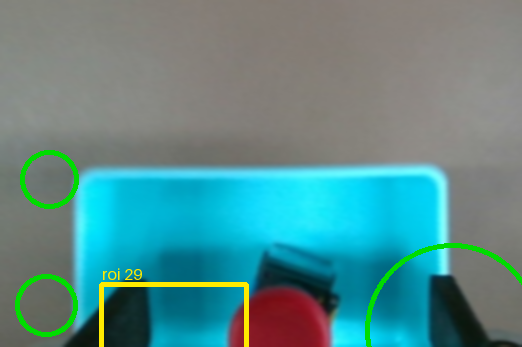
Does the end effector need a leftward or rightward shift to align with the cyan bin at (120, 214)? left
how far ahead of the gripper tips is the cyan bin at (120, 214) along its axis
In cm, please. 4.9 cm
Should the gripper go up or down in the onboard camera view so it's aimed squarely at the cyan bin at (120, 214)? up
